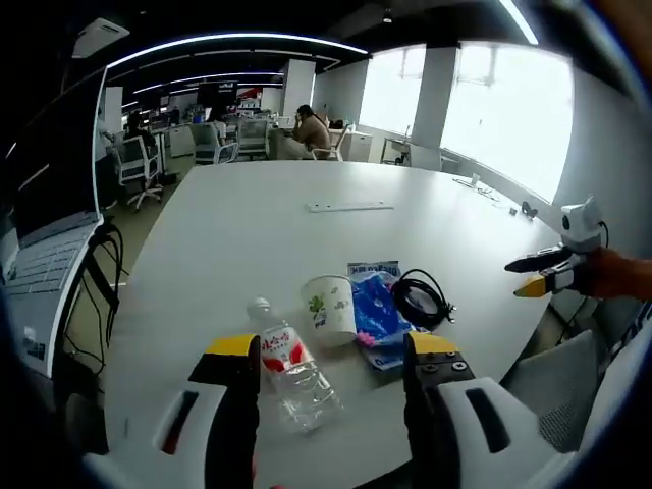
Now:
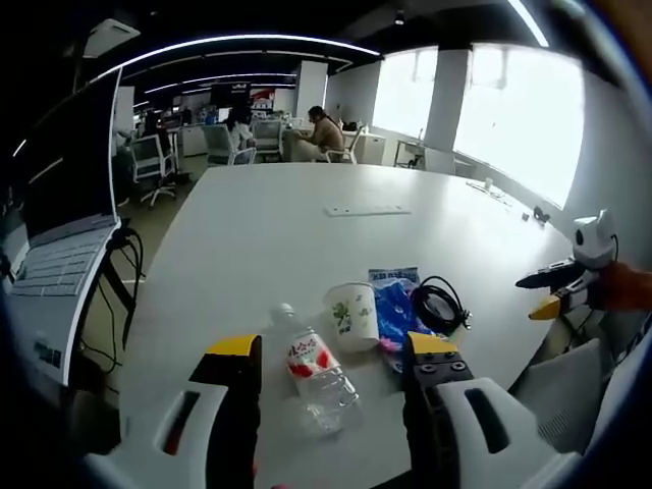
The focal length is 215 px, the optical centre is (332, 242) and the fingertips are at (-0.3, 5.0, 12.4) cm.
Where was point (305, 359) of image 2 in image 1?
[278, 353]
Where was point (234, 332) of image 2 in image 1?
[222, 330]
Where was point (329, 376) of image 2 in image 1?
[304, 371]
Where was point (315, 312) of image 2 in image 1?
[292, 306]
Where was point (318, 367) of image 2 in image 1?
[291, 361]
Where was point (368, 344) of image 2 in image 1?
[345, 339]
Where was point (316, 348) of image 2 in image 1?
[290, 342]
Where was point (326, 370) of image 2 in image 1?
[299, 364]
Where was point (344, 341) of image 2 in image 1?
[321, 335]
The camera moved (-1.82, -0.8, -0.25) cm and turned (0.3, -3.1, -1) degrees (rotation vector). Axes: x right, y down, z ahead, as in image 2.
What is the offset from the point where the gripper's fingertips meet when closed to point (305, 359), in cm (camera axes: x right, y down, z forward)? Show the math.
Match in image 1: (278, 353)
Lens distortion: too large to triangulate
Estimated depth ≈ 19.8 cm
Right of the camera ≈ -2.8 cm
Down from the camera ≈ 12.1 cm
From the fingertips = (right, down, depth) - fingertips = (-2.8, 12.1, 19.8) - (-0.3, 5.0, 12.4) = (-2.5, 7.1, 7.4) cm
Between the fingers? no
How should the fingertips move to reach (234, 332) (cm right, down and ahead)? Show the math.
Match in image 1: (222, 330)
Lens distortion: too large to triangulate
Estimated depth ≈ 26.2 cm
Right of the camera ≈ -13.8 cm
Down from the camera ≈ 12.7 cm
From the fingertips = (right, down, depth) - fingertips = (-13.8, 12.7, 26.2) - (-0.3, 5.0, 12.4) = (-13.5, 7.7, 13.8) cm
Between the fingers? no
